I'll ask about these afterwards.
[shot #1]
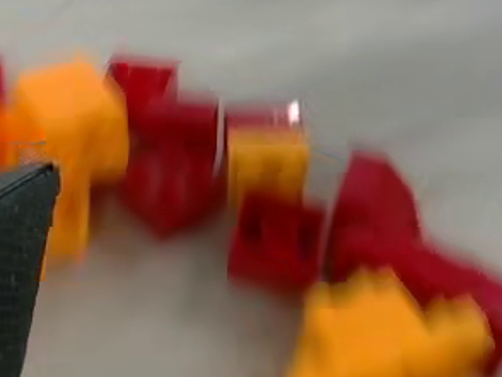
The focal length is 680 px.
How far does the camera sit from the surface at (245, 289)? I'd say 23.3 cm.
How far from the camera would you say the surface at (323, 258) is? Roughly 23.0 cm.
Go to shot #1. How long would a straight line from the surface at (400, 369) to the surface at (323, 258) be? Roughly 5.8 cm in a straight line.
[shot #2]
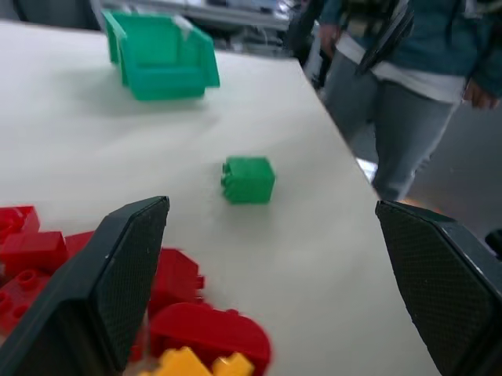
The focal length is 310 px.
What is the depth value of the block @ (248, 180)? 26.2 cm or so.
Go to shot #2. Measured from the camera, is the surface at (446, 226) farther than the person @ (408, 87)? nope
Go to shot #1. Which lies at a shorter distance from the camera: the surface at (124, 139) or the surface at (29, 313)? Should be the surface at (29, 313).
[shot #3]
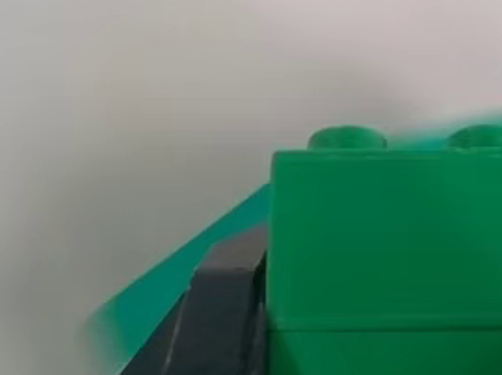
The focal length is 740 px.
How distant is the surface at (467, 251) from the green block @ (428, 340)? Straight line: 1.0 cm.
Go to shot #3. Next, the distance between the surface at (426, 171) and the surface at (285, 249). 1.7 cm
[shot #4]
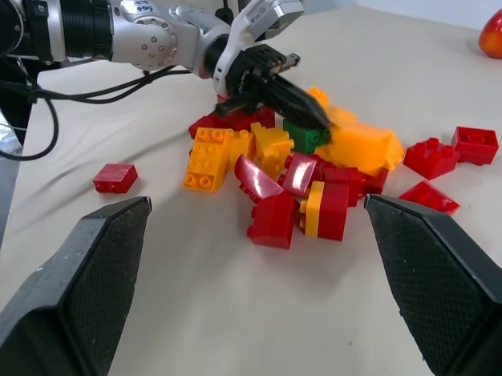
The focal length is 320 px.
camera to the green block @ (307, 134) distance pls About 28.2 cm from the camera.
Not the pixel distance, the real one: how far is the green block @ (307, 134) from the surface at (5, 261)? I get 27.0 cm.
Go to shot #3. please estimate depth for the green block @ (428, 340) It's about 6.9 cm away.
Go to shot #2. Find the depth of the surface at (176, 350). About 14.6 cm.
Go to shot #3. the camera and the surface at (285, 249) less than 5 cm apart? nope
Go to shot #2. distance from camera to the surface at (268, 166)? The camera is 27.8 cm from the surface at (268, 166).
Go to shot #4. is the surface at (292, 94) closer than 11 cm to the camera nope
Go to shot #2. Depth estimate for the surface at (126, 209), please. Depth: 8.4 cm.
